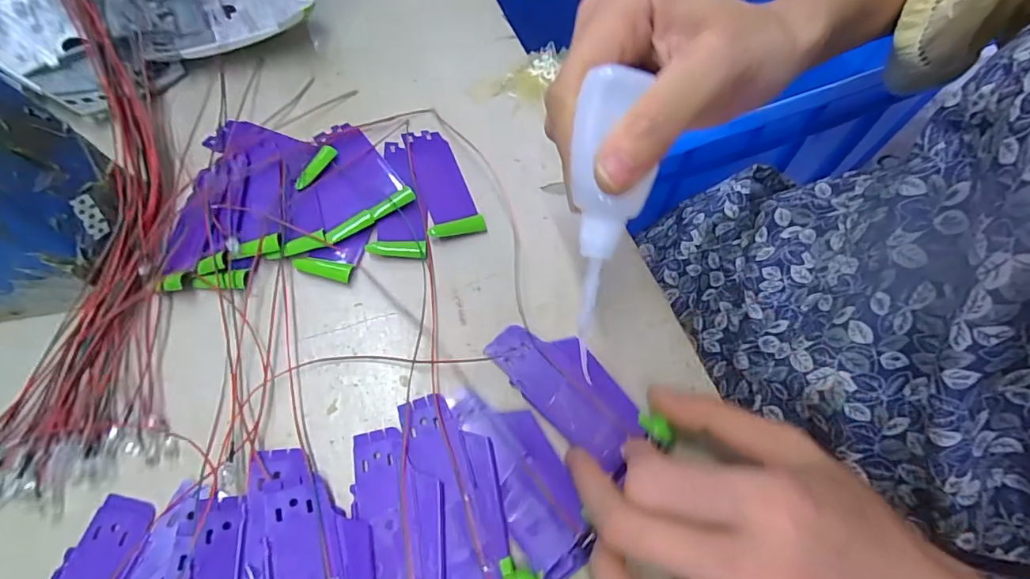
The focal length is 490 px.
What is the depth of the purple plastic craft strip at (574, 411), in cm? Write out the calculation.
Endpoints: (494, 339), (624, 470)
Actual size: about 8.8 cm
Size in pixels = sqrt((624 - 494)^2 + (470 - 339)^2) = 185 px
Distance from the camera = focal length * actual size / size in pixels = 490 * 8.8 / 185 = 23.3 cm
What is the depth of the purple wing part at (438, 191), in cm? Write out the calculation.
Endpoints: (423, 131), (460, 236)
Actual size: about 6.5 cm
Size in pixels = sqrt((460 - 423)^2 + (236 - 131)^2) = 111 px
Distance from the camera = focal length * actual size / size in pixels = 490 * 6.5 / 111 = 28.7 cm
